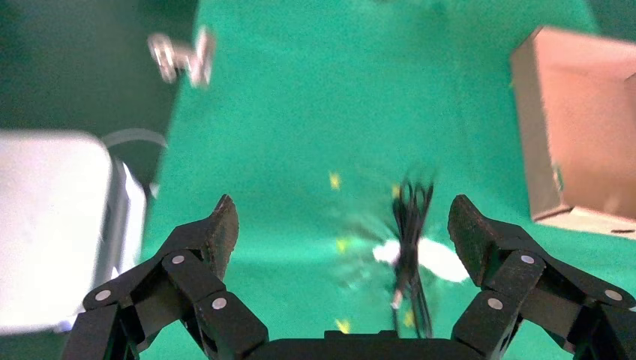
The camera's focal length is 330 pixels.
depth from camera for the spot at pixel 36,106 12.4 inches or so.
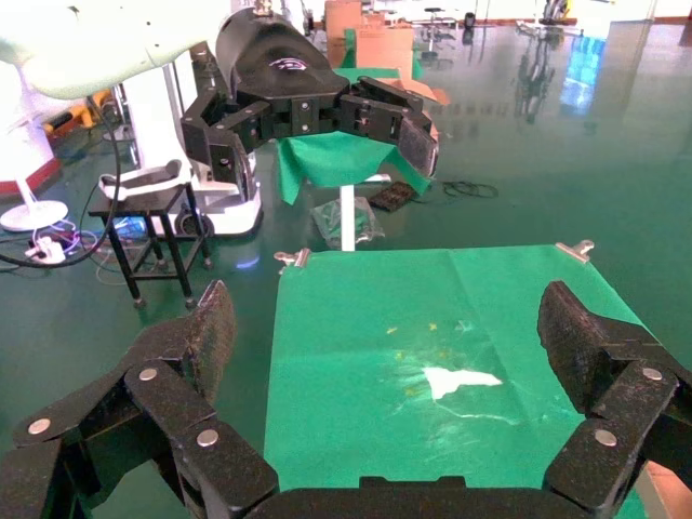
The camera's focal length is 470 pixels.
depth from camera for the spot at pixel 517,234 89.2 inches or so.
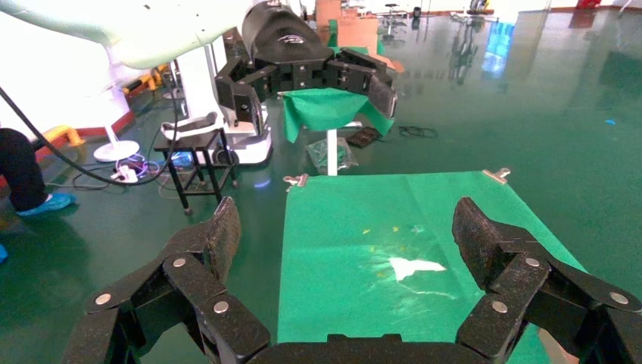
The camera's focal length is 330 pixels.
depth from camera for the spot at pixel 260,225 71.4 inches or so.
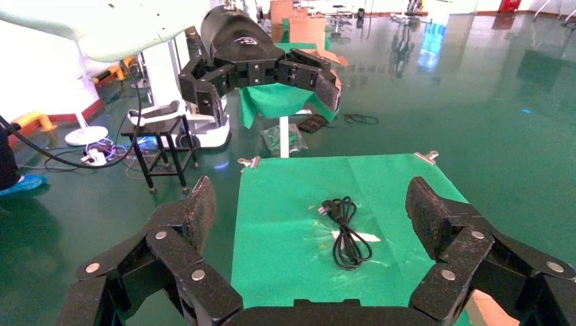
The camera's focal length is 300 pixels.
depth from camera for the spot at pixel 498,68 148.8 inches or so.
